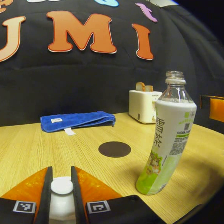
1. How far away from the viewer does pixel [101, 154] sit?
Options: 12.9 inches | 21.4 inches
12.9 inches
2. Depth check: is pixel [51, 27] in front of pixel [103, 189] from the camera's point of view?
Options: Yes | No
No
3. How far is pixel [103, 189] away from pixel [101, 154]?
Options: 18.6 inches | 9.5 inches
9.5 inches
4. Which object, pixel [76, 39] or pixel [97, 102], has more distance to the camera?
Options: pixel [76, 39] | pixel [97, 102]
pixel [97, 102]
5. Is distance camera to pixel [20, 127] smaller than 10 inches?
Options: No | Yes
No
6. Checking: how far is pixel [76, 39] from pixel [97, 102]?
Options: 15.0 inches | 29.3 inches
15.0 inches
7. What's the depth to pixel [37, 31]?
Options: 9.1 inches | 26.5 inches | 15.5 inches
15.5 inches
